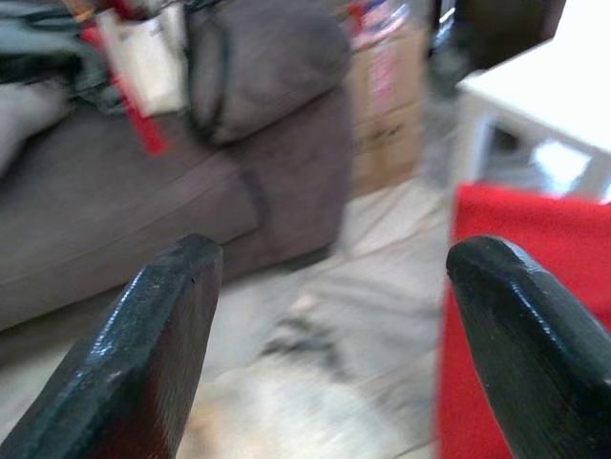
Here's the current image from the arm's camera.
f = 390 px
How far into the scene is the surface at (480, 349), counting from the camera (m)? About 0.085 m
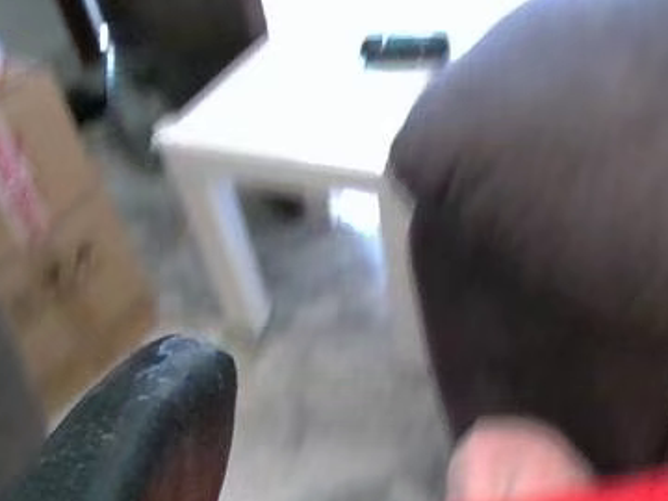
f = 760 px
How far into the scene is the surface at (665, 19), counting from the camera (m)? About 0.512 m
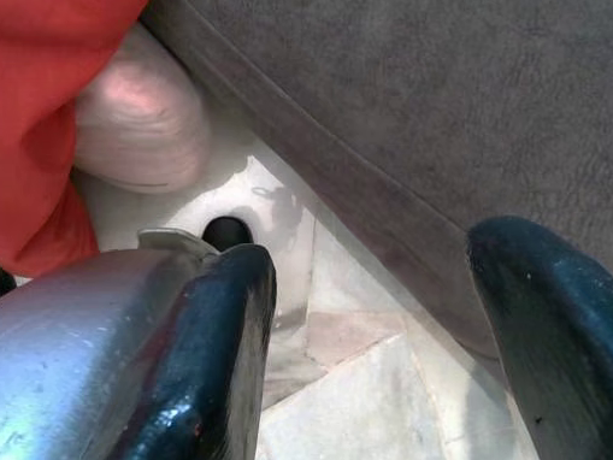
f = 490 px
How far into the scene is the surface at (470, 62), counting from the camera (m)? About 0.193 m
